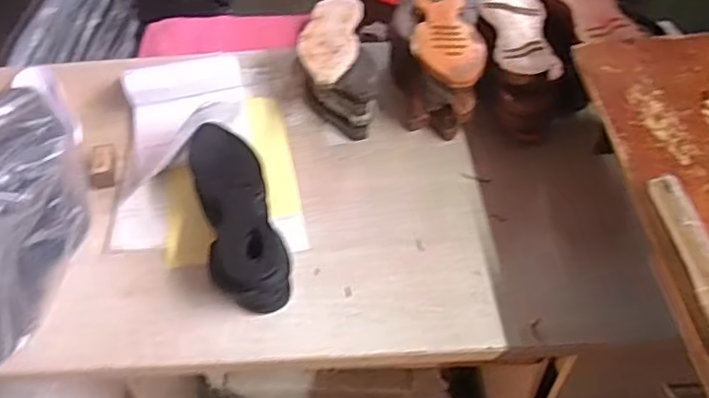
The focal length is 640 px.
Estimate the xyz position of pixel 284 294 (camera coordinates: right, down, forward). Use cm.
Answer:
(-9.3, 12.1, 82.7)

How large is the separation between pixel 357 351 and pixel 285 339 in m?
0.092

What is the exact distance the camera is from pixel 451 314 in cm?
83.5

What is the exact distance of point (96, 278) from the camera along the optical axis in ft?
2.791

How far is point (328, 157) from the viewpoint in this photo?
104.2cm

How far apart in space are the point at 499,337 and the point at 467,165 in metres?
0.297

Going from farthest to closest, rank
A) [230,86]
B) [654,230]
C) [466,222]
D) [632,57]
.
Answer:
1. [230,86]
2. [466,222]
3. [632,57]
4. [654,230]

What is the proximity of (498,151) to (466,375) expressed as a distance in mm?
444

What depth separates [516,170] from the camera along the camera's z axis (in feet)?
3.352

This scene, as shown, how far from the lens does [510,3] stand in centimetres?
108.2

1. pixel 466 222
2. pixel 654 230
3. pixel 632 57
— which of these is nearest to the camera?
pixel 654 230

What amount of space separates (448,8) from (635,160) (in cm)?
45.8

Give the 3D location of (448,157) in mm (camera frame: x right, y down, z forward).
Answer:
(143, -69, 1034)

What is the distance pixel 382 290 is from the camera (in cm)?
85.5

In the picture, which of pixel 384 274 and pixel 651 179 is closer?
pixel 651 179

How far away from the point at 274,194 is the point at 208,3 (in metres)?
1.588

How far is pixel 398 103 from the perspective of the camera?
3.494 ft

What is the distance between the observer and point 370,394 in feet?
3.928

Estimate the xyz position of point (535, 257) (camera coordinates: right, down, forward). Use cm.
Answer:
(25.8, 8.2, 96.9)

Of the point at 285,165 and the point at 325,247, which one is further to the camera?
the point at 285,165

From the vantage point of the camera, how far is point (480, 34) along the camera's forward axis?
1014 mm

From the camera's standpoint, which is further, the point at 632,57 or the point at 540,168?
the point at 540,168

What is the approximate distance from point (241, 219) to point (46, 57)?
1.043 metres
